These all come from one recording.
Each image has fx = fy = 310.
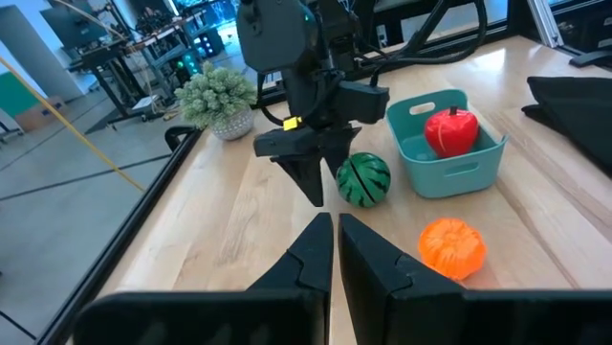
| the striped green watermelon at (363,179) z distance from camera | 13.5 inches. |
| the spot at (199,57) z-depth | 195.9 inches. |
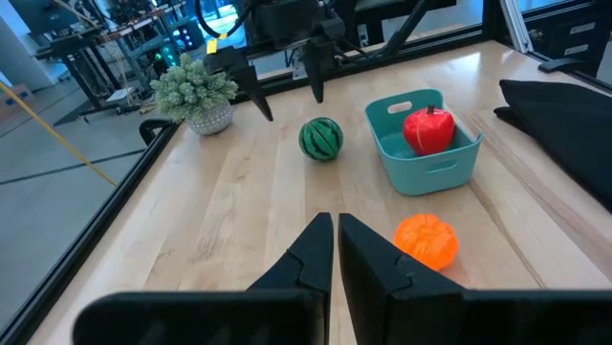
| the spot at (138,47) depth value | 172.2 inches. |
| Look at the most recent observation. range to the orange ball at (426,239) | 10.1 inches. |
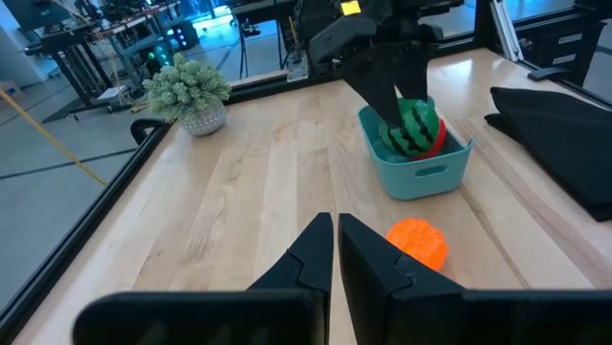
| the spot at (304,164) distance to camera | 18.1 inches. |
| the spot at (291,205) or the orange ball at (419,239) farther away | The spot at (291,205). |
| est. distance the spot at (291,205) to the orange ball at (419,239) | 6.9 inches. |
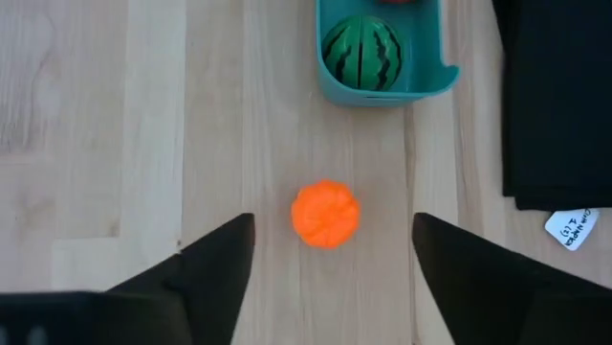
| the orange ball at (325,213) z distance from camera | 8.7 inches. |
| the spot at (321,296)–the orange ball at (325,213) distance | 3.1 inches. |
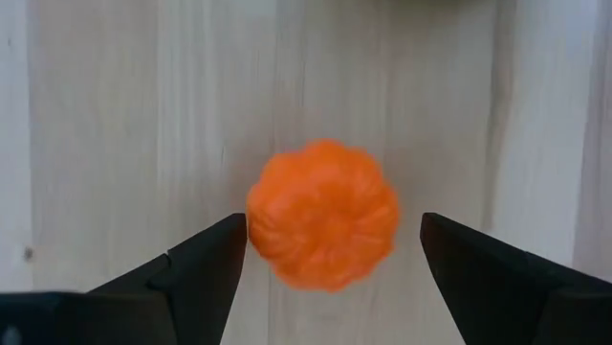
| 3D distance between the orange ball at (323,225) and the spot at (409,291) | 2.7 inches. |
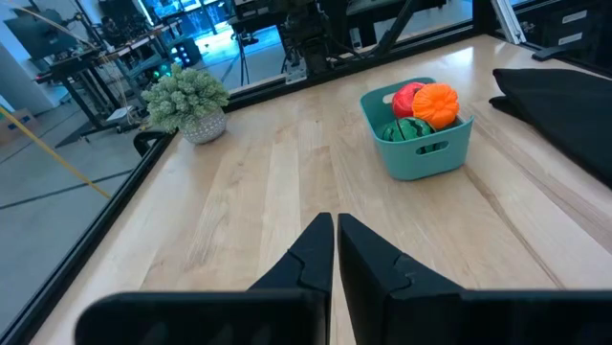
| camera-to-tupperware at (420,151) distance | 12.4 inches. |
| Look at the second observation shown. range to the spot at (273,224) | 14.6 inches. |
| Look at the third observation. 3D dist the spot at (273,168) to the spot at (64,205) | 103.6 inches. |
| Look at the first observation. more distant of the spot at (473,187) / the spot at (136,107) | The spot at (136,107). |
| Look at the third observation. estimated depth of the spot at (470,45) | 26.7 inches. |
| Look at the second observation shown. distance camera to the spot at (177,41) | 192.3 inches. |
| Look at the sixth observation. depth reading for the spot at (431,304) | 1.7 inches. |
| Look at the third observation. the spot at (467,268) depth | 10.6 inches. |
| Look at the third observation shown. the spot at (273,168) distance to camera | 18.6 inches. |
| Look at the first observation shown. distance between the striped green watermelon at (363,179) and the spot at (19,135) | 291.1 inches. |
